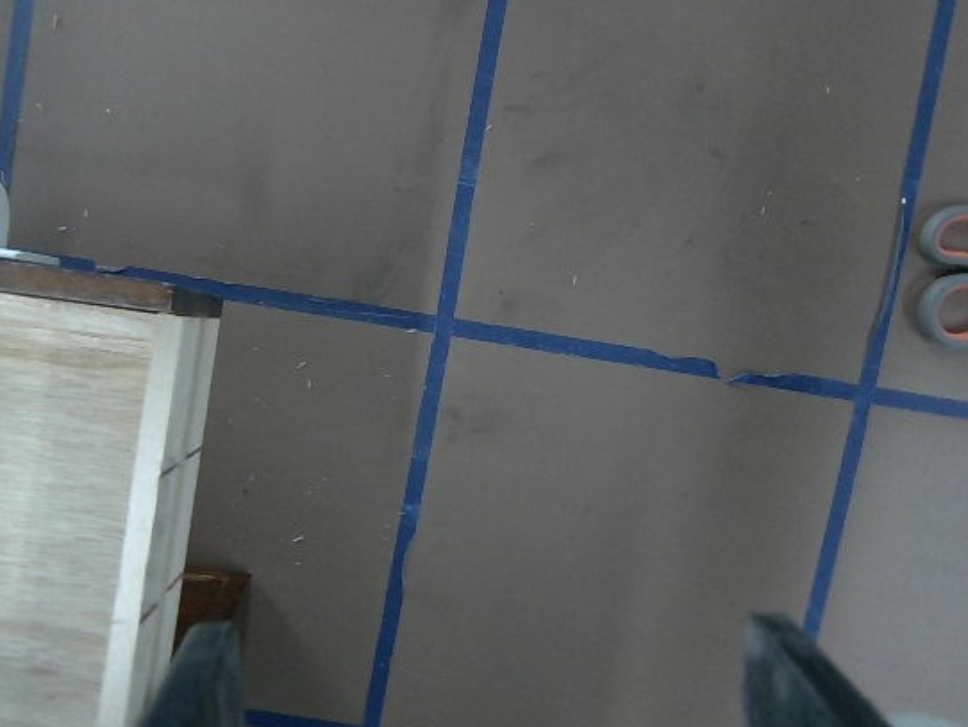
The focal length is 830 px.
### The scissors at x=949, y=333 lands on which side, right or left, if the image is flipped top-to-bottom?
Right.

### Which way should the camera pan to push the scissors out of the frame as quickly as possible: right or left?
Left.

